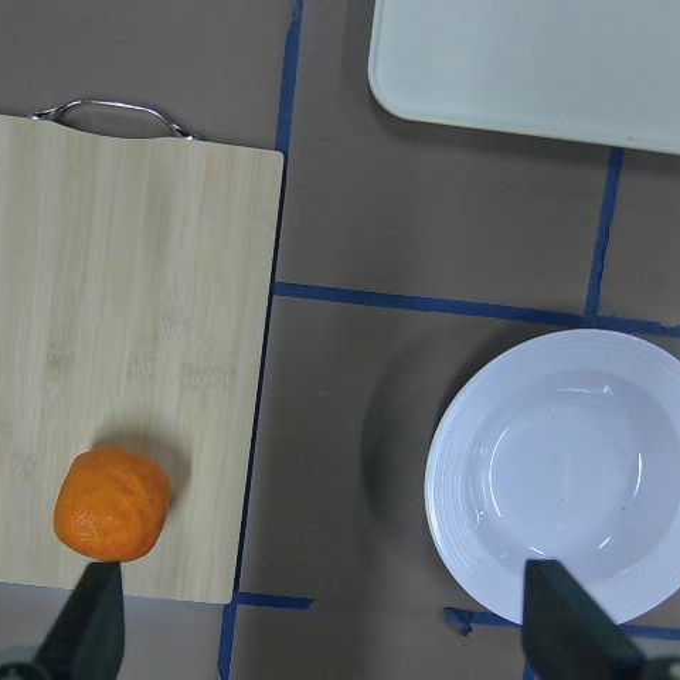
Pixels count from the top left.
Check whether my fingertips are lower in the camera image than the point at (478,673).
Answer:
no
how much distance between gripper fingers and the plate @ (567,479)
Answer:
~406 millimetres
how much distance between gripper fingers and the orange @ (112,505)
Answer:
~280 millimetres
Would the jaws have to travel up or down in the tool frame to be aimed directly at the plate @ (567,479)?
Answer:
down
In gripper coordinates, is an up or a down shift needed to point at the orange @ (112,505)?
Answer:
down
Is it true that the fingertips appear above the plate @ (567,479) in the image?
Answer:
no
